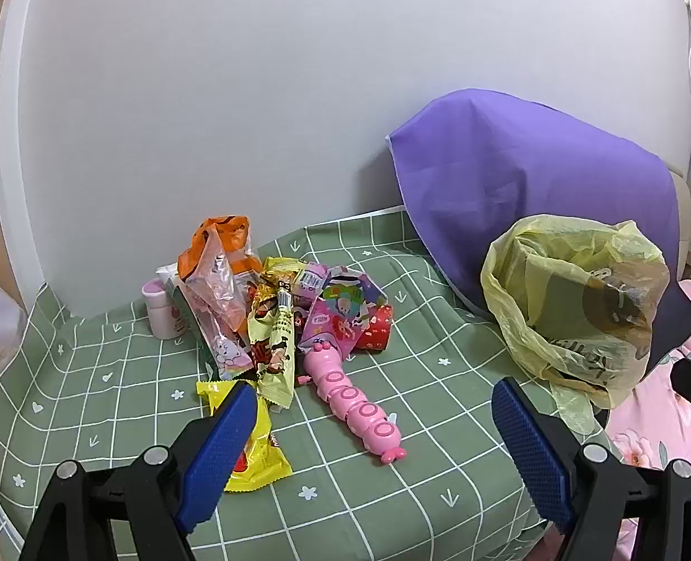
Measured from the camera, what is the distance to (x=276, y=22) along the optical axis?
386 millimetres

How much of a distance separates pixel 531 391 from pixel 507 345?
0.067 metres

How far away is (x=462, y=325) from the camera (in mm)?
399

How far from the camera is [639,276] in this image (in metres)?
0.261

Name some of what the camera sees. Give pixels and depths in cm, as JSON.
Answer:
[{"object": "matt checked cloth", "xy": [321, 500], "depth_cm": 23.4}, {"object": "green cloth", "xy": [405, 506], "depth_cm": 22.7}, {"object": "thin translucent plastic bag", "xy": [562, 298], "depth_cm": 29.8}]

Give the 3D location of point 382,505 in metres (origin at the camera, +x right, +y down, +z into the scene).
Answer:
(0.026, 0.175, 0.229)

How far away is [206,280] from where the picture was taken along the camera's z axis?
0.332 metres

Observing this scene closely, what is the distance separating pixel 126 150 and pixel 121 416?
34.7 cm

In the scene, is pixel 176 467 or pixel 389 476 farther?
pixel 389 476

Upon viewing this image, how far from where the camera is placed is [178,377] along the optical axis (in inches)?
14.46

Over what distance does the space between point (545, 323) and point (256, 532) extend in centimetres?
33.7

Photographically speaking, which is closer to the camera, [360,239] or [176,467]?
[176,467]

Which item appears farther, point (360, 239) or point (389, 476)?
point (360, 239)

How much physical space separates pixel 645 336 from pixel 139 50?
0.705 metres

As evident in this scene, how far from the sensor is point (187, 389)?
349 millimetres

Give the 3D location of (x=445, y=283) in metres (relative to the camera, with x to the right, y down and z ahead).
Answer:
(0.143, 0.004, 0.486)

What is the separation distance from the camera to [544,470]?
0.227ft

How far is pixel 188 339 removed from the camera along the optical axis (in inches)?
17.04
